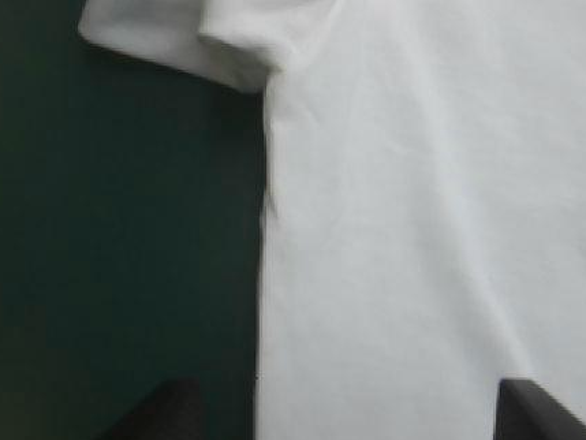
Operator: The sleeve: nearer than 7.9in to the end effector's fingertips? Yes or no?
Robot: yes
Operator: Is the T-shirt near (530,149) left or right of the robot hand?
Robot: Right.
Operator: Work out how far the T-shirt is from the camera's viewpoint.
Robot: Approximately 8.3in.
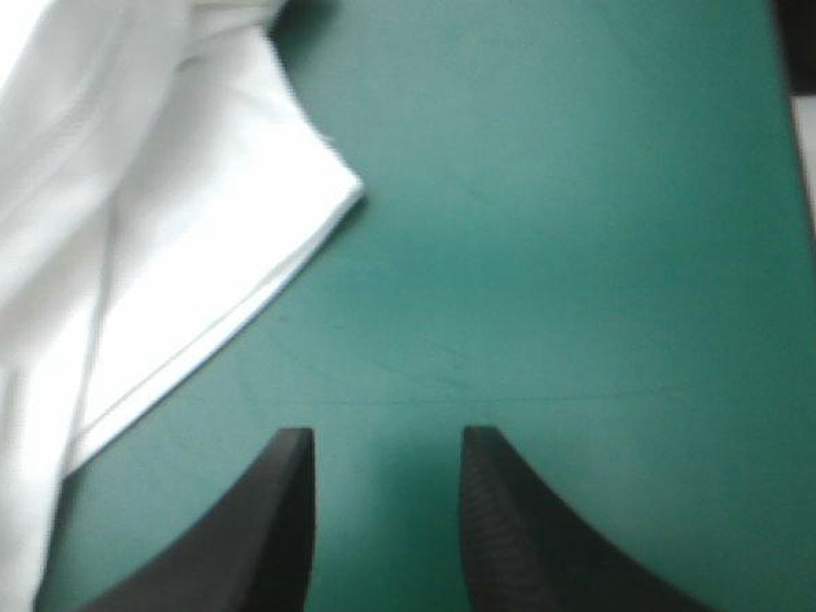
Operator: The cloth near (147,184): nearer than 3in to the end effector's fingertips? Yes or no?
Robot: no
